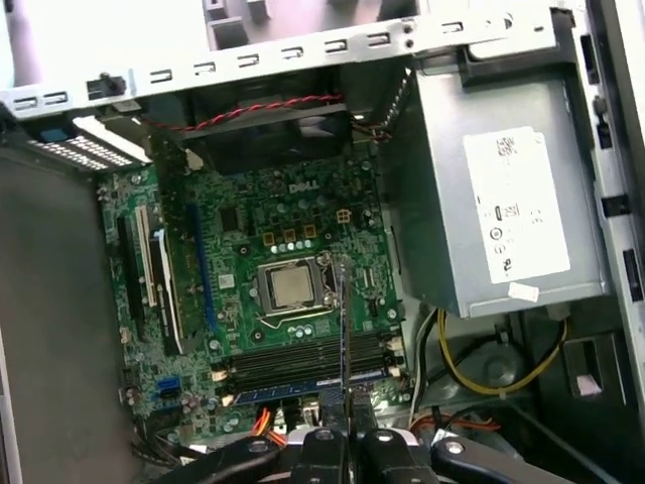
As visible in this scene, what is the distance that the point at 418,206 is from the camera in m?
0.256

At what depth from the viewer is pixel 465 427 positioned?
0.346 metres

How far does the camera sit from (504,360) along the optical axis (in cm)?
35.6

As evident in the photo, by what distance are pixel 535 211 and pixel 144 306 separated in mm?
307

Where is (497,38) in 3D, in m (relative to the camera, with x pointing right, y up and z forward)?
(0.089, 0.104, 0.199)

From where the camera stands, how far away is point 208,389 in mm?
344

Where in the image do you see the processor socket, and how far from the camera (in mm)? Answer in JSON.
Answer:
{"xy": [292, 286], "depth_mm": 343}

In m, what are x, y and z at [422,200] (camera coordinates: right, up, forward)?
(0.062, 0.028, 0.242)

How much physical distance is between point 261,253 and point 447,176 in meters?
0.188

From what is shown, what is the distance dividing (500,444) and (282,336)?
18.6 cm

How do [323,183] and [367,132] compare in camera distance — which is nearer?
[367,132]

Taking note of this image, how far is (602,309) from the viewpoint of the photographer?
225mm

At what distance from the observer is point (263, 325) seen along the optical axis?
34.8cm

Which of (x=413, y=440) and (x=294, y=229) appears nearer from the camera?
(x=413, y=440)

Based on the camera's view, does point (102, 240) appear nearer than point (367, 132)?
No

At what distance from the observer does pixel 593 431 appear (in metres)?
0.258

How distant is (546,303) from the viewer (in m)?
0.207

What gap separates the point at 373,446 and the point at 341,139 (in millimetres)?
207
